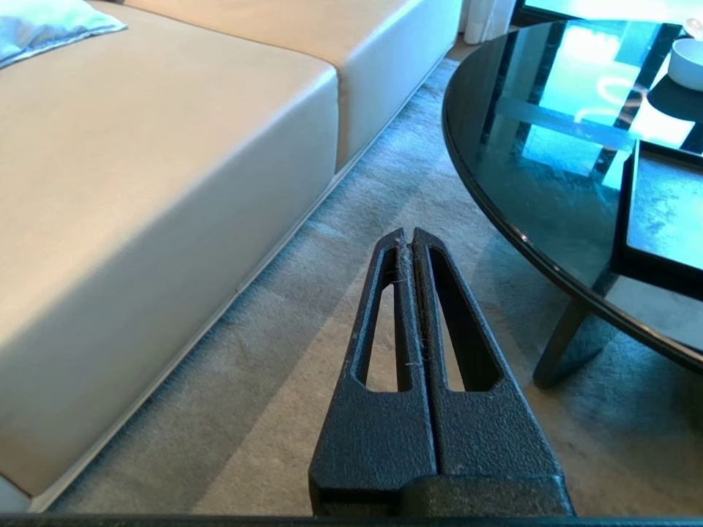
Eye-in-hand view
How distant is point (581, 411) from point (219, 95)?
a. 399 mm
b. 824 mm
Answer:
b. 824 mm
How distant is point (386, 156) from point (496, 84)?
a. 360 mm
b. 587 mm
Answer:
b. 587 mm
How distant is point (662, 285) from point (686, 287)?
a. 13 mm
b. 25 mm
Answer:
b. 25 mm
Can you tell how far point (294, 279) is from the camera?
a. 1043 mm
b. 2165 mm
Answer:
a. 1043 mm
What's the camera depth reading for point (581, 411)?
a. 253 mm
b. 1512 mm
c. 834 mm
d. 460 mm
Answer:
c. 834 mm
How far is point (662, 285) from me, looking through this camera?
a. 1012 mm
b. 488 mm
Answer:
b. 488 mm
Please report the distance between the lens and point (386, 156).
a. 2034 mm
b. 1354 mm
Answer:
b. 1354 mm
